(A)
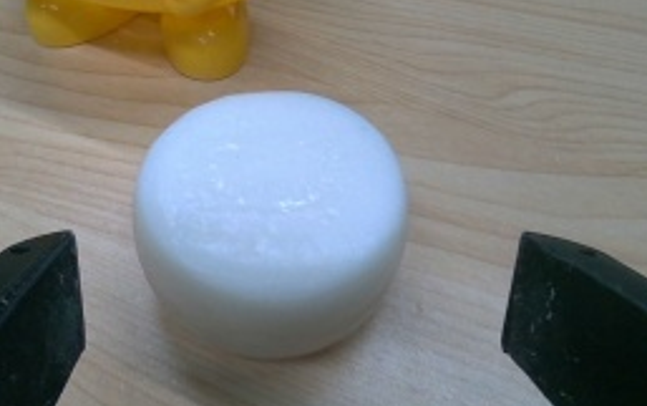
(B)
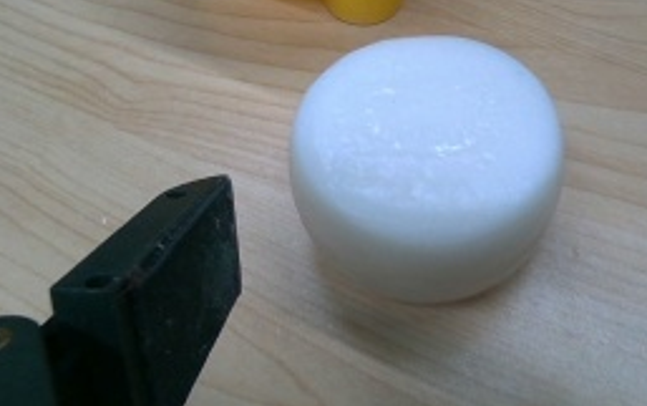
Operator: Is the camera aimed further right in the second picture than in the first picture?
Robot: No
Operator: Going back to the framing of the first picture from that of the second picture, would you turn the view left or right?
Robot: Right
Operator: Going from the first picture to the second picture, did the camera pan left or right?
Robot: Left
